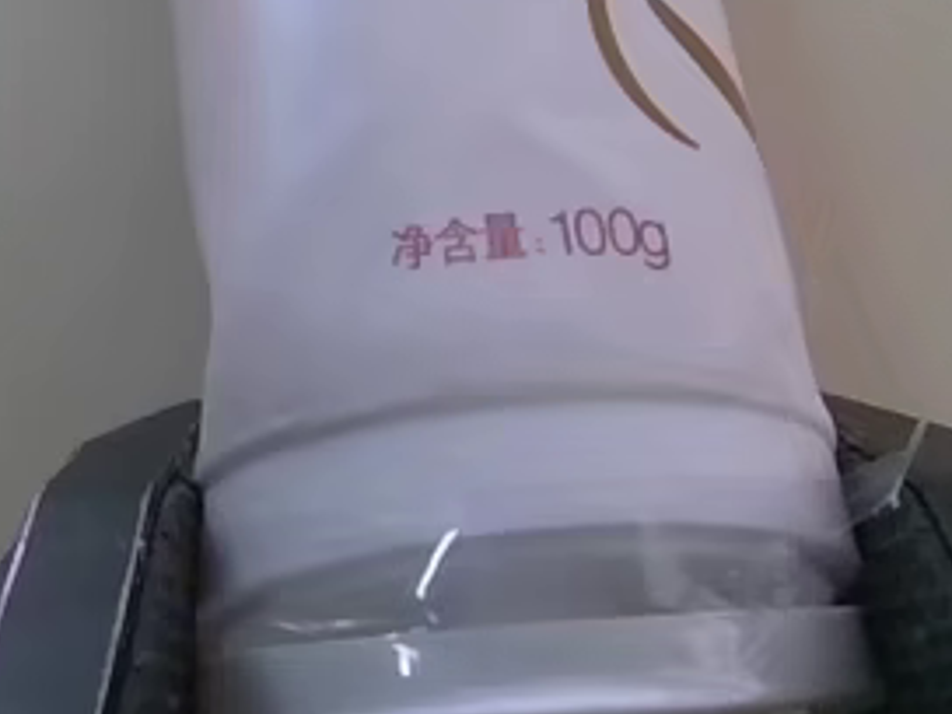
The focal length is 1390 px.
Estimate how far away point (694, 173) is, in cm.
8.7
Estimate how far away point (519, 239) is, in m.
0.082
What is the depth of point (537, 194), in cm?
8.4
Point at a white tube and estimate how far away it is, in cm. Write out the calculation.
Position in the image: (477, 96)
Opposite edges: (186, 137), (745, 104)
Size in the image = √((745 - 186)² + (137 - 104)²) = 560 px
Real size ≈ 3.9 cm
Distance from the camera = focal length × real size / size in the image = 1390 × 3.9 / 560 = 9.7 cm
